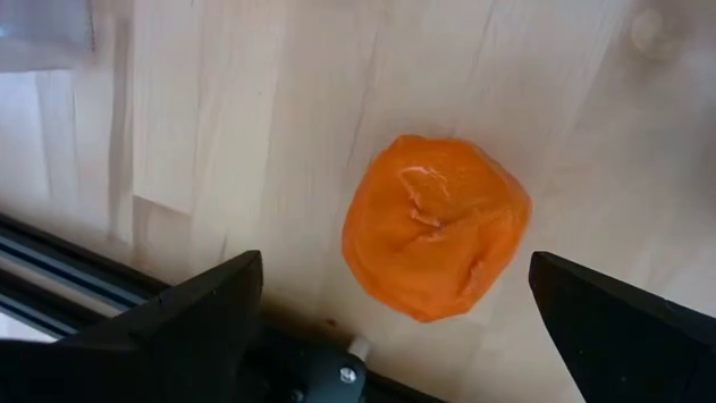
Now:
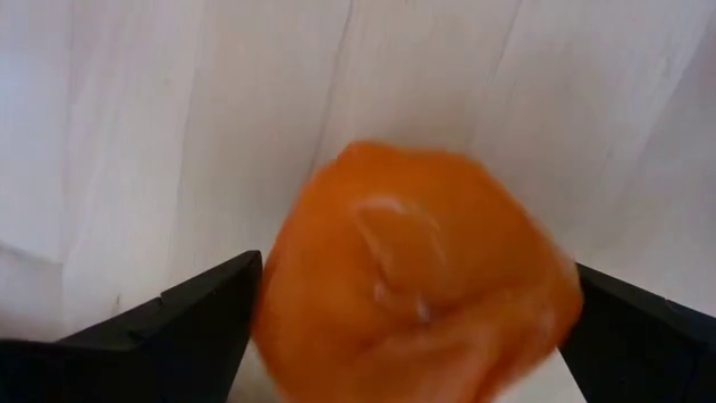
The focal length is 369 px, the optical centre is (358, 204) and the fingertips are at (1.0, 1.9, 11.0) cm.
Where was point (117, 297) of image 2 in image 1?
[225, 238]
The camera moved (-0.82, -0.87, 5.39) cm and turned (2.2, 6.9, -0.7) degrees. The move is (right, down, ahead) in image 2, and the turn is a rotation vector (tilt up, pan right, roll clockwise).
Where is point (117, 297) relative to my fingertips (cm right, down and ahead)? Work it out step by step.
In image 1: (225, 238)
Lens distortion: small
Corrected for the turn = (225, 238) rotated by (-2.2, -6.9, 0.7) degrees = (171, 253)
Parallax in x = 171 - 117 = 54 px
Pixels from centre = 171 - 358 = -187 px
Depth = (focal length · move right - pixels from centre · move ahead) / parallax = (369 · (-0.82) - (-187) · 5.39) / 54 = (-302.58 - (-1007.93)) / 54 = 705.35 / 54 = 13.1 cm
Right of the camera ≈ -8.7 cm
Down from the camera ≈ 3.4 cm
From the fingertips = (right, down, depth) - fingertips = (-8.7, 3.4, 13.1) - (1.0, 1.9, 11.0) = (-9.7, 1.5, 2.1) cm
If I closed now, would that point be between the fingertips? no
